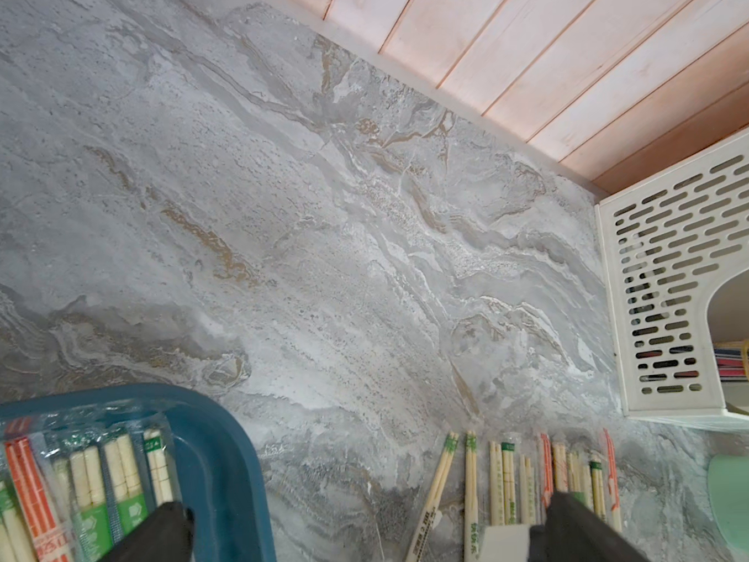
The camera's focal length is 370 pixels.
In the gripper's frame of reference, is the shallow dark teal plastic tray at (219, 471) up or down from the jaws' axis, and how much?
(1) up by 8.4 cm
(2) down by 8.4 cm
2

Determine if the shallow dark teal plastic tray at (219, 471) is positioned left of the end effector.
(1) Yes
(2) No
1

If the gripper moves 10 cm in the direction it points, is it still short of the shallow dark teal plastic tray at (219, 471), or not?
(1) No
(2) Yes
1

